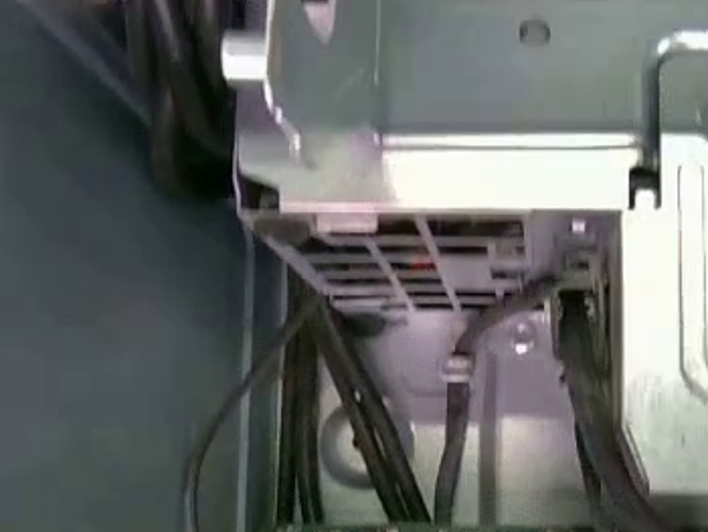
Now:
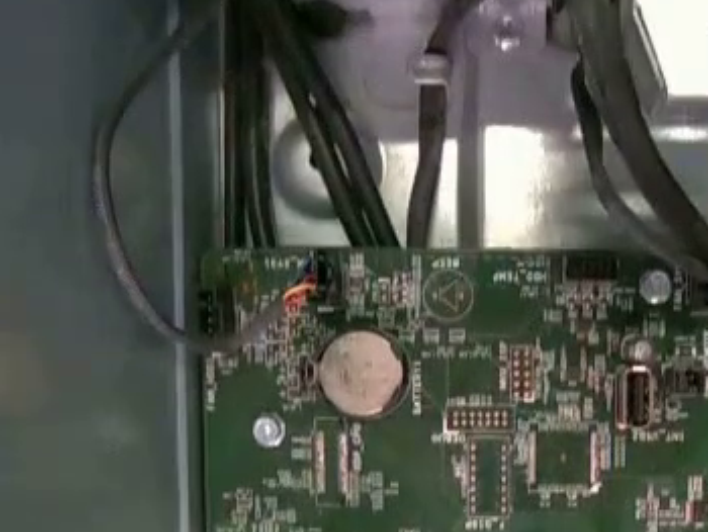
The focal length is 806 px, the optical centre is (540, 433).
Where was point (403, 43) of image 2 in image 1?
[434, 339]
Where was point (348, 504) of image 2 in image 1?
out of view
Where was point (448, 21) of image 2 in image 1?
[472, 332]
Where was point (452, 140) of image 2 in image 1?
[474, 424]
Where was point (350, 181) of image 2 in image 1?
[387, 460]
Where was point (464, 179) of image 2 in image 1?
[484, 454]
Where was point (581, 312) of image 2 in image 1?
out of view
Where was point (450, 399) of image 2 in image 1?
out of view
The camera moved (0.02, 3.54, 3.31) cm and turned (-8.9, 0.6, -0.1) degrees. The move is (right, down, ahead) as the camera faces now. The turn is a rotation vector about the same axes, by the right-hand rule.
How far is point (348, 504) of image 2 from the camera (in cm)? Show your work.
In image 1: out of view, so can't triangulate
Depth ~ 19.9 cm
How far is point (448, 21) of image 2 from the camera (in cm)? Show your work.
In image 1: (472, 332)
Lens distortion: small
Without the rotation = (472, 332) rotated by (8.9, -0.6, 0.1) degrees = (461, 201)
Shift in y = 201 - 21 = 180 px
Pixels from centre = 201 - 433 = -232 px
Depth = (focal length * move down - pixels from centre * move ahead) / shift = (806 * 3.54 - (-232) * 3.31) / 180 = (2853.24 - (-767.92)) / 180 = 3621.16 / 180 = 20.1 cm
